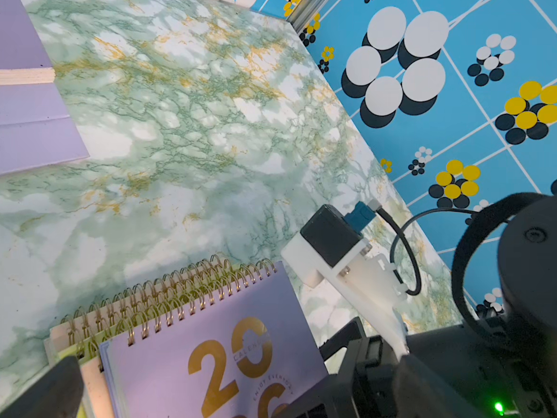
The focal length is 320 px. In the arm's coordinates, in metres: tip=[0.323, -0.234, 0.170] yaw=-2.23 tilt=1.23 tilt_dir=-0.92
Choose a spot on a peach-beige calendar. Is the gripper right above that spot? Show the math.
Peach-beige calendar: pixel (106, 412)
Where the gripper would land: (115, 411)
Error right in the image ≈ -0.004 m
Error up in the image ≈ 0.000 m
Image right, in the arm's axes = (cos(yaw), sin(yaw)) = (cos(-2.23), sin(-2.23)) = (-0.612, -0.790)
Image up, in the arm's axes = (-sin(yaw), cos(yaw)) = (0.790, -0.612)
Move = error right · image right + error up · image up = -0.004 · (-0.612, -0.790) + 0.000 · (0.790, -0.612) = (0.002, 0.003) m
Goal = tip + move = (0.323, -0.234) + (0.002, 0.003) = (0.325, -0.231) m
Length of the move = √(0.002² + 0.003²) = 0.004 m
Lined up (within 0.02 m)? 0.004 < 0.02, so yes
